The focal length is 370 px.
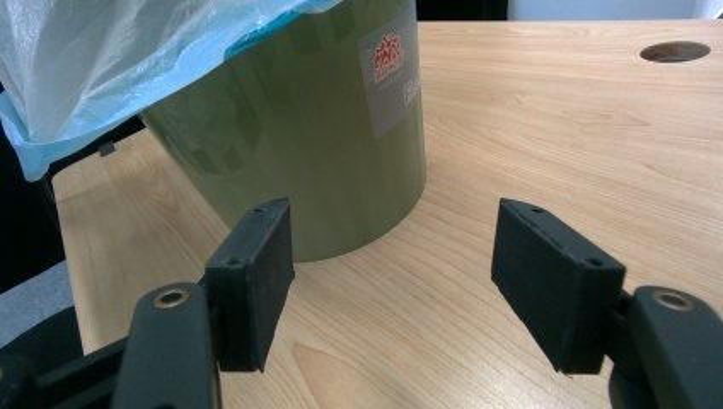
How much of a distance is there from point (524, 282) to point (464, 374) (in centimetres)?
9.9

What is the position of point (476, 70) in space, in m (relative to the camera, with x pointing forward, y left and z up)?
(0.418, -0.132, 0.152)

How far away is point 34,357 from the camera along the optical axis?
318 mm

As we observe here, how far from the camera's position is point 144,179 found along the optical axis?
1.382ft

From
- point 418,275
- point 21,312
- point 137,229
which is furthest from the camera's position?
point 21,312

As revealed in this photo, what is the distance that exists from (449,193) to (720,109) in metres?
0.199

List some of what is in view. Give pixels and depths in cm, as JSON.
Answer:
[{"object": "olive-green bin", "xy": [324, 128], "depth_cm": 19.0}]

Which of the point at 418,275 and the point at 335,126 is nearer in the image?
the point at 335,126

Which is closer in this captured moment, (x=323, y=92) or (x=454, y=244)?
(x=323, y=92)

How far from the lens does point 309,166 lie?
200 mm

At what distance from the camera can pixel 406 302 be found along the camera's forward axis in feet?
0.673

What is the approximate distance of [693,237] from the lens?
7.48 inches

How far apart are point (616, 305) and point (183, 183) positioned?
0.399m

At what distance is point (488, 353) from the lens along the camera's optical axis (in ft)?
0.565

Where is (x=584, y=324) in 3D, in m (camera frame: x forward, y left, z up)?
(0.072, -0.044, -0.023)

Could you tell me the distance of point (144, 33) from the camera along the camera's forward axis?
0.138 m

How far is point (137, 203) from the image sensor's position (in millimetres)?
380

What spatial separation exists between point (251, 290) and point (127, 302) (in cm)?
24.7
